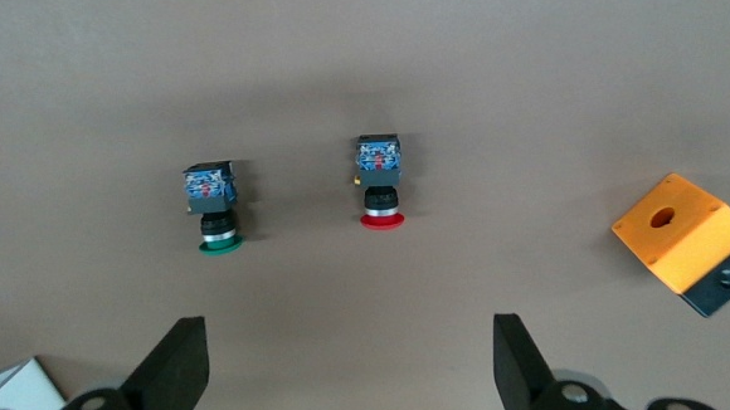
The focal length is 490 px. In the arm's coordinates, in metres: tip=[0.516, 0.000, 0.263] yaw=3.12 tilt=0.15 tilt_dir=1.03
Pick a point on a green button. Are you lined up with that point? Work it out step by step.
Green button: at (213, 208)
Where the gripper would land: (389, 146)
Error right in the picture ~ -0.151 m
Error up in the picture ~ -0.054 m
Picture right, in the arm's axes = (cos(yaw), sin(yaw)) = (cos(3.12), sin(3.12)) = (-1.000, 0.022)
Picture up, in the arm's axes = (-sin(yaw), cos(yaw)) = (-0.022, -1.000)
Move = error right * picture right + error up * picture up = -0.151 * (-1.000, 0.022) + (-0.054) * (-0.022, -1.000) = (0.152, 0.051) m
New position = tip + move = (0.516, 0.000) + (0.152, 0.051) = (0.668, 0.051) m
Length of the move = sqrt(0.152**2 + 0.051**2) = 0.160 m
Lined up (within 0.02 m)? 0.160 >= 0.02, so no
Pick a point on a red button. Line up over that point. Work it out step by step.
Red button: at (380, 175)
Where the gripper would land: (389, 146)
Error right in the picture ~ -0.006 m
Error up in the picture ~ -0.024 m
Picture right, in the arm's axes = (cos(yaw), sin(yaw)) = (cos(3.12), sin(3.12)) = (-1.000, 0.022)
Picture up, in the arm's axes = (-sin(yaw), cos(yaw)) = (-0.022, -1.000)
Move = error right * picture right + error up * picture up = -0.006 * (-1.000, 0.022) + (-0.024) * (-0.022, -1.000) = (0.007, 0.024) m
New position = tip + move = (0.516, 0.000) + (0.007, 0.024) = (0.523, 0.024) m
Length of the move = sqrt(0.007**2 + 0.024**2) = 0.025 m
Lined up before the move (within 0.02 m)? 0.025 >= 0.02, so no
